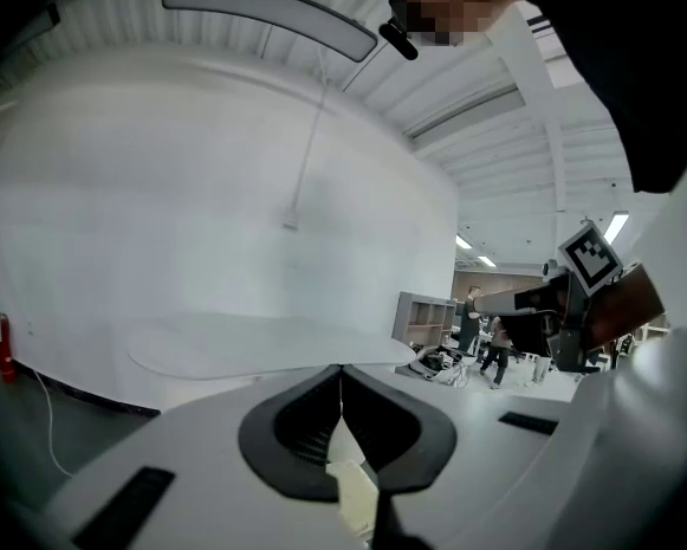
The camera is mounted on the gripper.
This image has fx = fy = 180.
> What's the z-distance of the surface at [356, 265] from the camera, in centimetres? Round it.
Approximately 104 cm
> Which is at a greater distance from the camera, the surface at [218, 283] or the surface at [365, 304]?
The surface at [365, 304]
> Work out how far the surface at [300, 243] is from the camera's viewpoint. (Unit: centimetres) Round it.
Approximately 86 cm
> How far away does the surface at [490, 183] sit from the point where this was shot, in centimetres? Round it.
Approximately 159 cm
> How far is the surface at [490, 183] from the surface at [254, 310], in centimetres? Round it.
Approximately 256 cm
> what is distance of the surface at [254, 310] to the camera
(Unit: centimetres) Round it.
Approximately 78 cm
